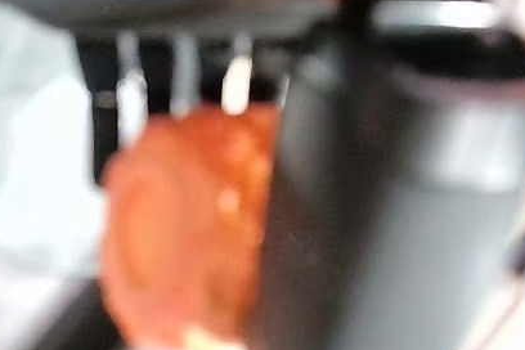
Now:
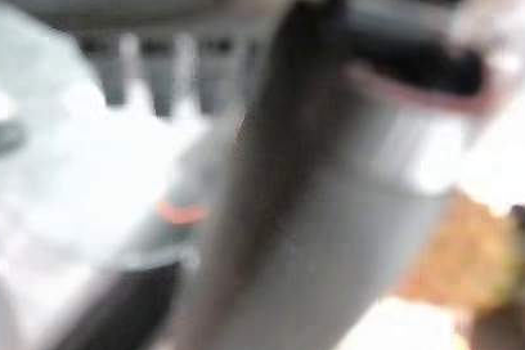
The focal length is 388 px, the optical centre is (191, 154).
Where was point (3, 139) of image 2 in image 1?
out of view
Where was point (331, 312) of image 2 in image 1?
moved
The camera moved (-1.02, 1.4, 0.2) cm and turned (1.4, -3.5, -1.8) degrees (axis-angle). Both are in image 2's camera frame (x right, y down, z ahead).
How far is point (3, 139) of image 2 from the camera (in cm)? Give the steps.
Match in image 1: out of view, so can't triangulate
Estimated depth: about 60.5 cm
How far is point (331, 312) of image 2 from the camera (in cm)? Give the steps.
Match in image 1: it moved, so can't triangulate
Estimated depth: about 6.3 cm
